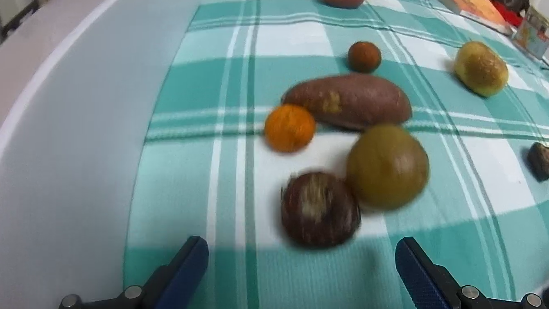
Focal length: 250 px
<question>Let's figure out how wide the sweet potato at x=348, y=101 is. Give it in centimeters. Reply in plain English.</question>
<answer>3.9 cm</answer>
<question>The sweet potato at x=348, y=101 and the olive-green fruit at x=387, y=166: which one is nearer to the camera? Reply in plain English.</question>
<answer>The olive-green fruit is the nearer one.</answer>
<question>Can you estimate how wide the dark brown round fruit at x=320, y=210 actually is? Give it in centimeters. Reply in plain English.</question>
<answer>roughly 4.0 cm</answer>
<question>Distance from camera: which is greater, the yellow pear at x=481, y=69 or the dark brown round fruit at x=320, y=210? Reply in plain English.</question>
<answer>The yellow pear is more distant.</answer>
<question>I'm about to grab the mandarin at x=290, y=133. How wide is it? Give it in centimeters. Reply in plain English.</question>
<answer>That'd be about 3.3 cm.</answer>
